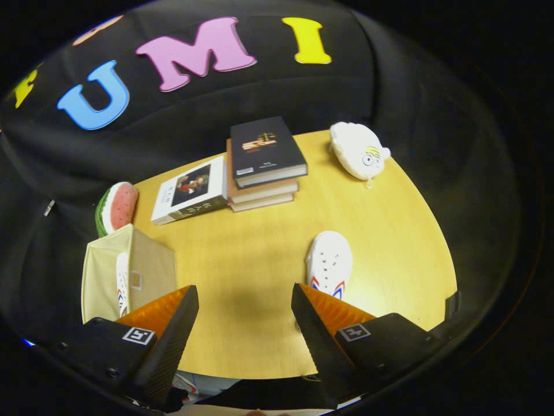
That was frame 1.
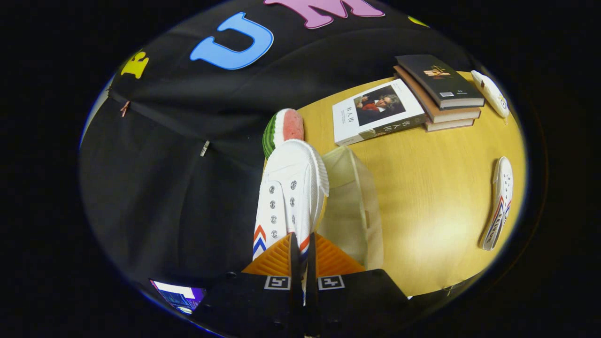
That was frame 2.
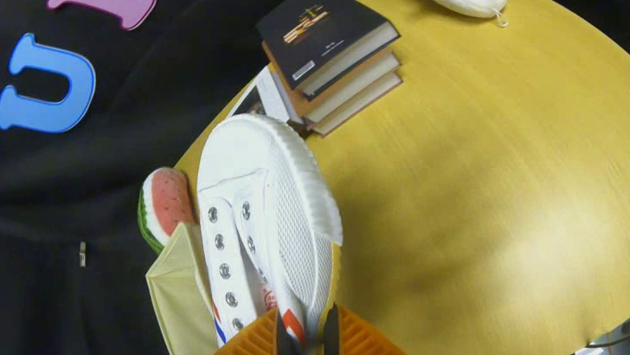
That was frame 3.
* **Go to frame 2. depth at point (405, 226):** 28 cm
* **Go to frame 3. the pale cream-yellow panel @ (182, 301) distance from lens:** 43 cm
